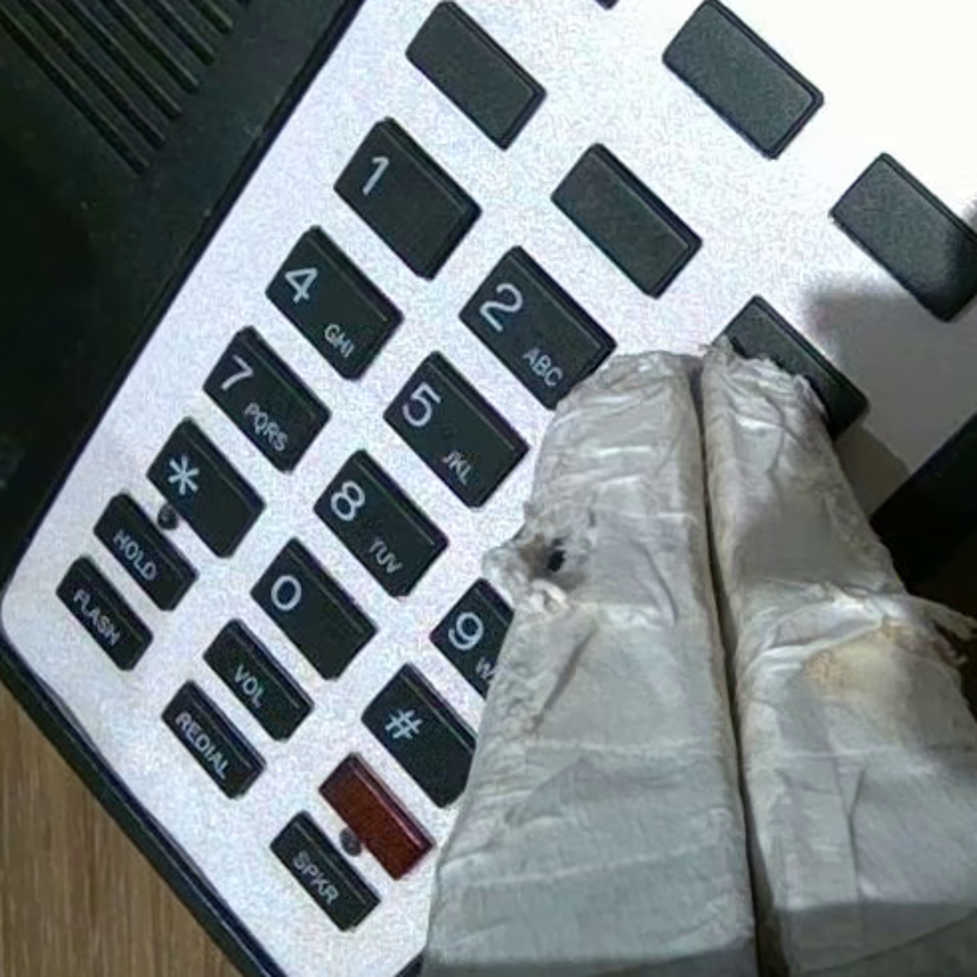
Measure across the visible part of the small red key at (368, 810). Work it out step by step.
Physical size ≈ 1.6 cm
Edges: (333, 773), (418, 863)
Apparent size = sqrt((418 - 333)^2 + (863 - 773)^2) = 124 px
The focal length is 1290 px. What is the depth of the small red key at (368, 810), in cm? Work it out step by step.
Depth = focal length * physical size / apparent size = 1290 * 1.6 / 124 = 16.6 cm
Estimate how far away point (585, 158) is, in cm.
13.3
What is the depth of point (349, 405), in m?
0.153
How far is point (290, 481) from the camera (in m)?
0.159
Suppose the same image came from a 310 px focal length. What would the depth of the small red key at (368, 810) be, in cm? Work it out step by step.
Depth = focal length * physical size / apparent size = 310 * 1.6 / 124 = 4.0 cm
